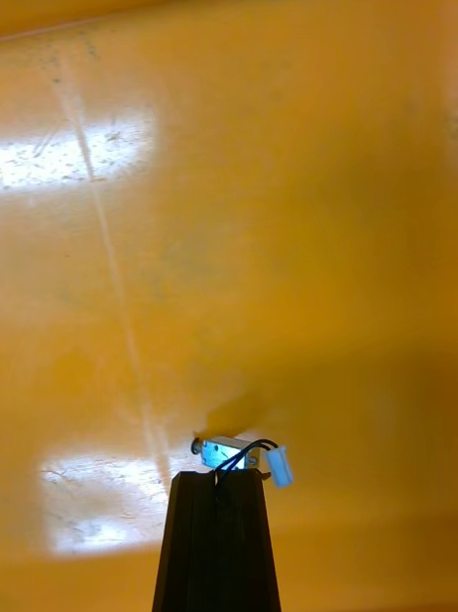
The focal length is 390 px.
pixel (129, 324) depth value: 155 mm
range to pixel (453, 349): 155 mm
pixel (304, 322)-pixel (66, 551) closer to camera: pixel (304, 322)
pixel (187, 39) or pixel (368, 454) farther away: pixel (368, 454)
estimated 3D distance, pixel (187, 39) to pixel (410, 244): 106 mm
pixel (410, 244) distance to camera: 145 mm
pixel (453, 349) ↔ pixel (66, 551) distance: 198 mm
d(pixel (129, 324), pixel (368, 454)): 115 mm
